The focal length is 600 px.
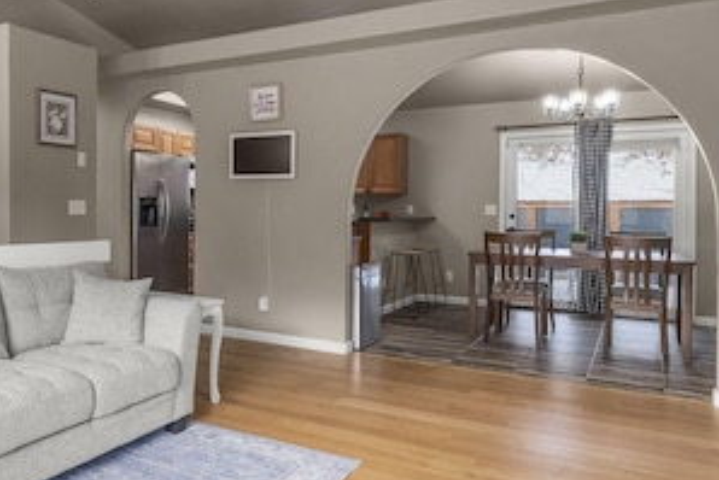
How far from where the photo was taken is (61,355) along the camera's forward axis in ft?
8.35

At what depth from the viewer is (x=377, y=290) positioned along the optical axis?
5.29 metres

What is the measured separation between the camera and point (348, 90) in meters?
4.66

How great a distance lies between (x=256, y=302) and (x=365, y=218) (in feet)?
5.46

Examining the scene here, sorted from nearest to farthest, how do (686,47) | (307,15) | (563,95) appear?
(686,47)
(307,15)
(563,95)

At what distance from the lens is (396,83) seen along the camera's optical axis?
4535 mm

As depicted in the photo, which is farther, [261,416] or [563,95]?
[563,95]

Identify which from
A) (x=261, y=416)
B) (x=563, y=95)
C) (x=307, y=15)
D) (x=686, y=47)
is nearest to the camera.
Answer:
(x=261, y=416)

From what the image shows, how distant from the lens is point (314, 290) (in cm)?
484

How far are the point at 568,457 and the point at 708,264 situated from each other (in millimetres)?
4642

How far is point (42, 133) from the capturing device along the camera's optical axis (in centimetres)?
431

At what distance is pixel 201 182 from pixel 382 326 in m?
2.23

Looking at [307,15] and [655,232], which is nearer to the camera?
[307,15]

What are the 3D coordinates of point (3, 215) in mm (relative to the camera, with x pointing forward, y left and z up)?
(4122, 2714, 185)

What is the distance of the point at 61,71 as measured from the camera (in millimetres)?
4455

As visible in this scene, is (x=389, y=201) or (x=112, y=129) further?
(x=389, y=201)

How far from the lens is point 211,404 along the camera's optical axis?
3.37 metres

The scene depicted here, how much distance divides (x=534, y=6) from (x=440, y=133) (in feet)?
12.1

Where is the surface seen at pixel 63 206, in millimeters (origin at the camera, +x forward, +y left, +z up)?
(4546, 2448, 280)

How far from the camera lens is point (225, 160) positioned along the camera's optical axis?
16.7 feet

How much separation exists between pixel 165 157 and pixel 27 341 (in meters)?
3.75

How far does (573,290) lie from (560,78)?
2365mm

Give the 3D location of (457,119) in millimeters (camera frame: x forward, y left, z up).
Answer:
(7447, -1070, 1456)
